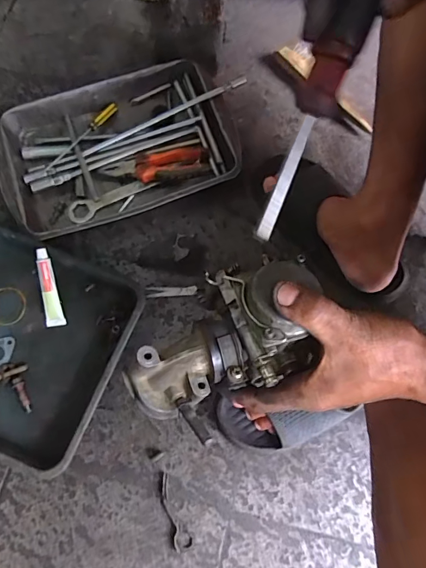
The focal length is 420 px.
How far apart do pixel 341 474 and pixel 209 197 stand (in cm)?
44.2

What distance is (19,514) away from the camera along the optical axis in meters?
0.537

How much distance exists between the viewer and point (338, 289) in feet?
2.103

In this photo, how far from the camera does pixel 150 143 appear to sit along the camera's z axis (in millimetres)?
672

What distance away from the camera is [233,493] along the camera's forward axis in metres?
0.543

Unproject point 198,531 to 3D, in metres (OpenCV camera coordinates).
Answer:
(-0.018, 0.313, 0.529)

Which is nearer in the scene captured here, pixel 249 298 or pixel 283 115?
pixel 249 298

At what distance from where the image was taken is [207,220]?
66.0 centimetres

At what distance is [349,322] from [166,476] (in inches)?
15.48

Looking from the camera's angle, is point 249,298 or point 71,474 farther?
point 71,474

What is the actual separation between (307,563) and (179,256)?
44.5 cm

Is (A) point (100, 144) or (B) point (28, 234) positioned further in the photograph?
(A) point (100, 144)

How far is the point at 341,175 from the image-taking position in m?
0.667

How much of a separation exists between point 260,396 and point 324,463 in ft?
1.012

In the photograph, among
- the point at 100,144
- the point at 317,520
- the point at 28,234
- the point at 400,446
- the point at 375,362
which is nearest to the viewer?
the point at 375,362

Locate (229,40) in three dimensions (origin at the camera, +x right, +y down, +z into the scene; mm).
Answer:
(31, -444, 756)

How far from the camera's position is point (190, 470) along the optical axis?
550 mm

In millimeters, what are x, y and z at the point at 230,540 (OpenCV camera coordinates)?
(23, 323, 526)

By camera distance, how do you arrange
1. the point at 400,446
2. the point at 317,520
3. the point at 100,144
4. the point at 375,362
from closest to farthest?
the point at 375,362 < the point at 400,446 < the point at 317,520 < the point at 100,144

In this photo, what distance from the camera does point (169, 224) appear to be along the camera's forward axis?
65.9 cm

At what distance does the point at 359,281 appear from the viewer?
0.563m

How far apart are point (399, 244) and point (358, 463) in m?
0.293

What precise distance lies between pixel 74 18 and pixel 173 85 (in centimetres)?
27.1
